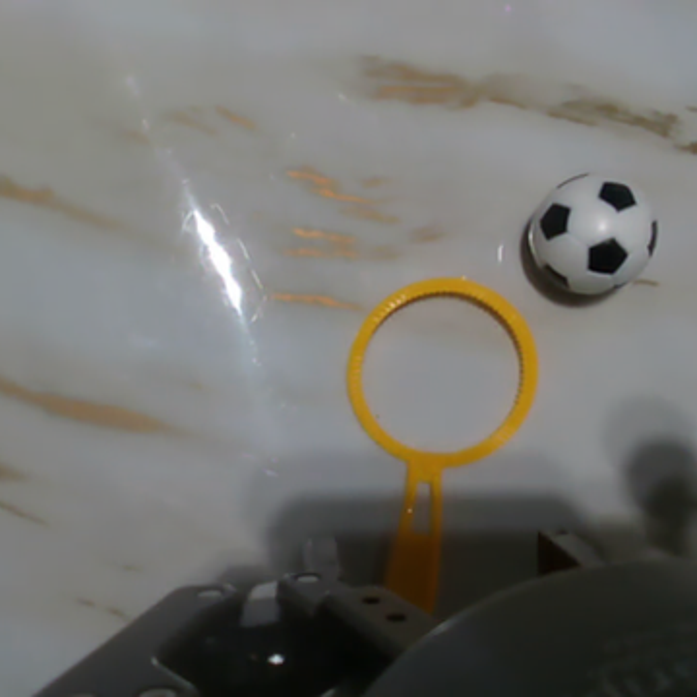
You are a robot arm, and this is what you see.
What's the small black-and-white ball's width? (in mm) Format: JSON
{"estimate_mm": 34}
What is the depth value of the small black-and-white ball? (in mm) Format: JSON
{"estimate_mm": 247}
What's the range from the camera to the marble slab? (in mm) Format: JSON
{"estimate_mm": 275}
